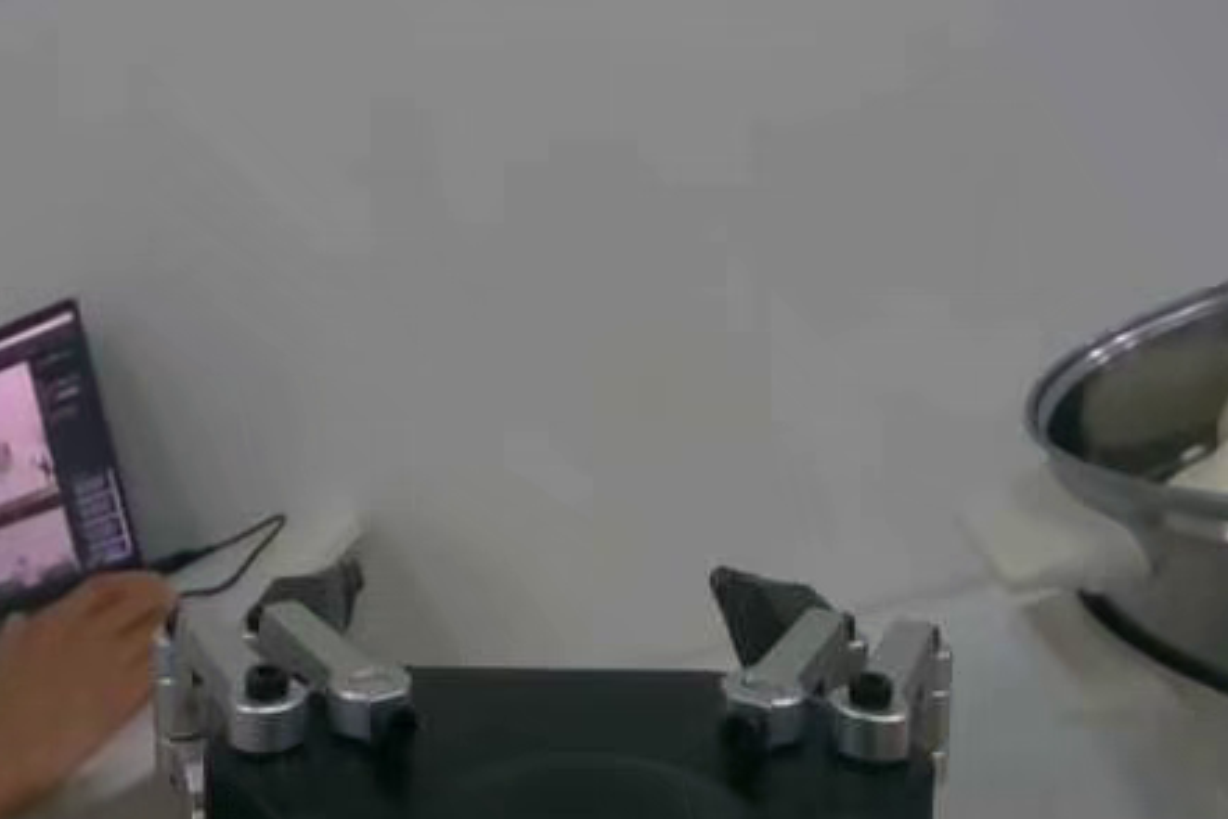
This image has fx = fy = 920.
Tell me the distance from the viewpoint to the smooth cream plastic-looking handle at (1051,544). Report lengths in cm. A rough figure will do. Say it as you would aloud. thirty-four centimetres
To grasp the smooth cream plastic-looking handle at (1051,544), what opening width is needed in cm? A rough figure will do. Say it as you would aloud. five centimetres
